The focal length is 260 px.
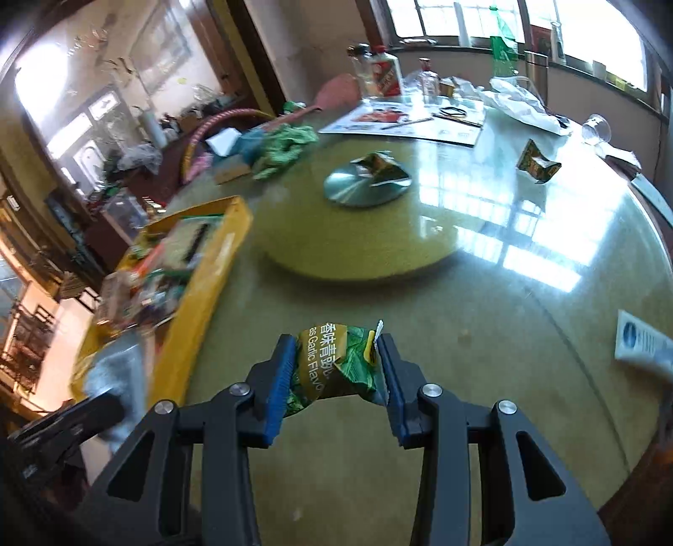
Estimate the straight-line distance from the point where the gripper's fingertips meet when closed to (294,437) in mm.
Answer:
116

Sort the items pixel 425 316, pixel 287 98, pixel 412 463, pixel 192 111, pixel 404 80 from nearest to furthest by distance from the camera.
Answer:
pixel 412 463, pixel 425 316, pixel 404 80, pixel 192 111, pixel 287 98

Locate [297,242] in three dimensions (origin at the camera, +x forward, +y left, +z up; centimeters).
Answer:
(29.6, 4.3, 4.0)

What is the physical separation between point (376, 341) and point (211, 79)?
1.887m

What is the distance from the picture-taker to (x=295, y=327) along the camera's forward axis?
0.818ft

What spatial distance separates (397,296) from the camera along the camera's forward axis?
239 mm

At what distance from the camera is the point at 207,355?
0.835 feet

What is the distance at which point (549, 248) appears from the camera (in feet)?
0.688

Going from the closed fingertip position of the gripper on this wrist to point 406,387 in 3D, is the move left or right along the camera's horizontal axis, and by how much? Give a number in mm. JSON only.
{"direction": "right", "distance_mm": 24}

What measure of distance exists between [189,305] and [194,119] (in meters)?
1.449

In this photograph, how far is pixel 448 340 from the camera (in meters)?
0.199

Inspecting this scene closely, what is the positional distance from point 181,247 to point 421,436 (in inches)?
11.60

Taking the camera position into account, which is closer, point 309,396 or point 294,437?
point 309,396

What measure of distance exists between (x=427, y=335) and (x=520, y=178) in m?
0.259

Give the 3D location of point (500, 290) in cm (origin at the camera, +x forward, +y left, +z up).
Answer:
(20.8, -15.7, -1.3)

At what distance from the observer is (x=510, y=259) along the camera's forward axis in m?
0.223

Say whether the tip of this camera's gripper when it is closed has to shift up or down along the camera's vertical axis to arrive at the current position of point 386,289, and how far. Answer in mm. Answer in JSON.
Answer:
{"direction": "up", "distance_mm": 25}

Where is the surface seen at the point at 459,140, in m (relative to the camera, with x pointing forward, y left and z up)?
(0.341, -0.203, 0.220)

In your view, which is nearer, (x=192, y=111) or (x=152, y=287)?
(x=152, y=287)

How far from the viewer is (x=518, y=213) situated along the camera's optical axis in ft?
0.797

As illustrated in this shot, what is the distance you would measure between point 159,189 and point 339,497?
144.8 cm

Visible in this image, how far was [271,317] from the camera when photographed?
0.264 metres

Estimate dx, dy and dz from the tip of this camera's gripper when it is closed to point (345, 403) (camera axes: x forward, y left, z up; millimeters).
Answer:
(63, -8, -66)

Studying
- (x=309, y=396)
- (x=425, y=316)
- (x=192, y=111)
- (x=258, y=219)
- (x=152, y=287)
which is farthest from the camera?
(x=192, y=111)

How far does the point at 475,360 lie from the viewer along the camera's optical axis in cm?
18.0

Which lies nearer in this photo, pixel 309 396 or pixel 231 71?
pixel 309 396

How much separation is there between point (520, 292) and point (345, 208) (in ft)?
0.721
